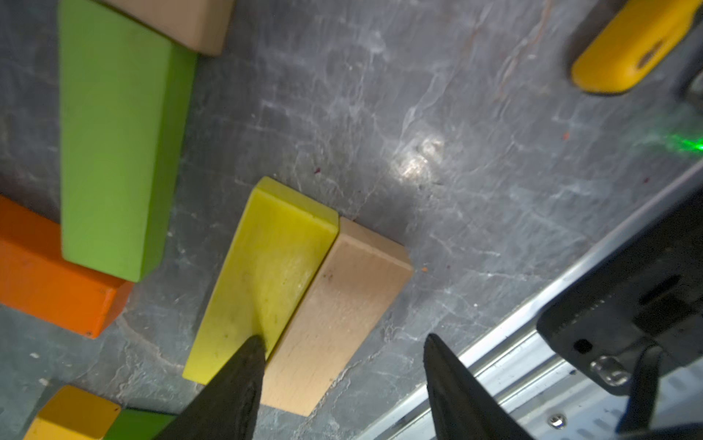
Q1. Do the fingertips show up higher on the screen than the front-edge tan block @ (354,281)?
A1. no

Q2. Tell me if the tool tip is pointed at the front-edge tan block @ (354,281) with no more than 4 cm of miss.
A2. yes

